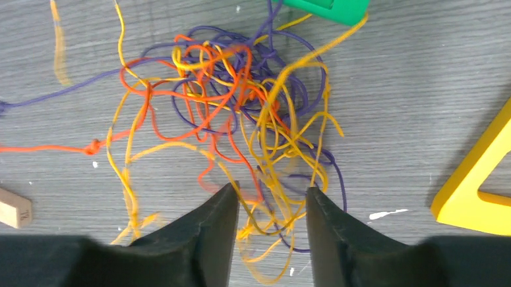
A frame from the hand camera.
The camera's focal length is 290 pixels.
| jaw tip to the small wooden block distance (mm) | 266 |
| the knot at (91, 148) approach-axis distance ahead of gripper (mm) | 73 |
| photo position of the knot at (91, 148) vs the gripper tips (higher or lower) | higher |
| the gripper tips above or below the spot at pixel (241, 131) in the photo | below |
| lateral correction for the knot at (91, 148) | left |
